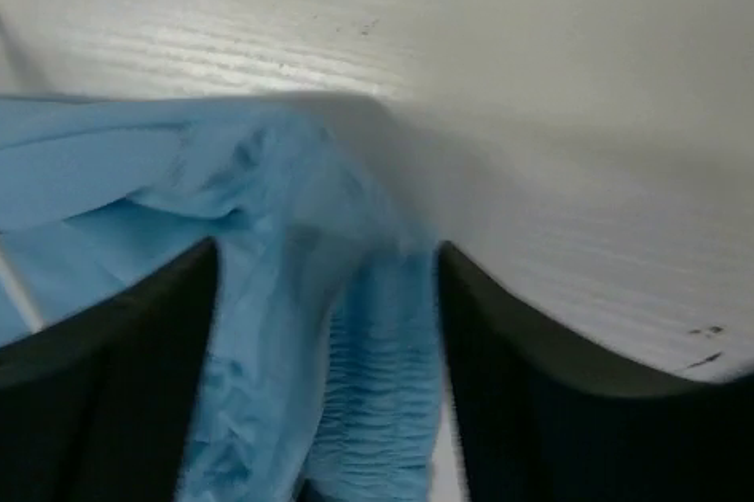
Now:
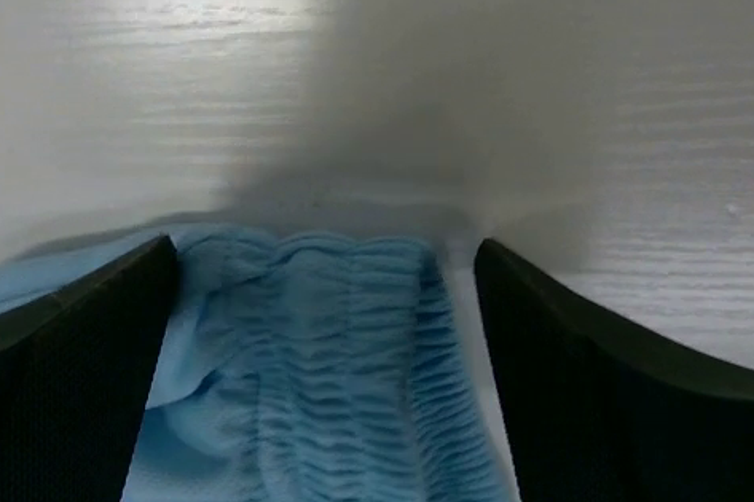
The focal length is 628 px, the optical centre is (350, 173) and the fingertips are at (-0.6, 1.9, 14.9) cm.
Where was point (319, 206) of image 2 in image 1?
[366, 35]
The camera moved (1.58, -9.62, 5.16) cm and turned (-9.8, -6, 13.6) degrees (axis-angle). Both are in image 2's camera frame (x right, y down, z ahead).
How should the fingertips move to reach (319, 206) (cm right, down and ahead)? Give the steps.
In image 1: (366, 35)
Lens distortion: small
Without the rotation = (366, 35) rotated by (9.8, 6, -13.6) degrees = (386, -91)
Shift in y = -91 - 206 = -297 px
Pixels from centre = -91 - 173 = -264 px
Depth = (focal length * move down - pixels from centre * move ahead) / shift = (628 * (-9.62) - (-264) * 5.16) / (-297) = (-6041.36 - (-1362.24)) / (-297) = -4679.12 / (-297) = 15.8 cm
Right of the camera = (x - centre x) * depth / focal length = (319 - 350) * 15.8 / 628 = -0.8 cm
Down from the camera = (y - centre y) * depth / focal length = (206 - 173) * 15.8 / 628 = 0.8 cm
From the fingertips = (right, down, depth) - fingertips = (-0.8, 0.8, 15.8) - (-0.6, 1.9, 14.9) = (-0.2, -1.1, 0.9) cm
Between the fingers? maybe
